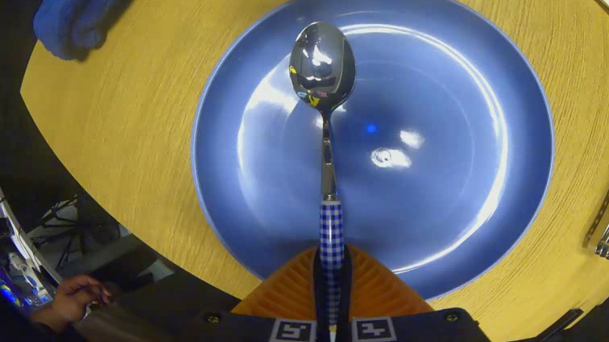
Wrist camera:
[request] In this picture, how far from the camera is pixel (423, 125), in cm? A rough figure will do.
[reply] Estimated at 13 cm.
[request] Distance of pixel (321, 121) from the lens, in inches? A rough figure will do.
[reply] The camera is 6 in from pixel (321, 121).
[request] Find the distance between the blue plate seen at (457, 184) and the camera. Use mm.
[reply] It's 138 mm away.
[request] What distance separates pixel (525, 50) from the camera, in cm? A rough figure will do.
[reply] 12 cm or so.
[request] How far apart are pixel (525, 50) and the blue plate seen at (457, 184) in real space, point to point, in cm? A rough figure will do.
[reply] Roughly 12 cm.
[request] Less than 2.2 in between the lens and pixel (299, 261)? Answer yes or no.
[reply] no
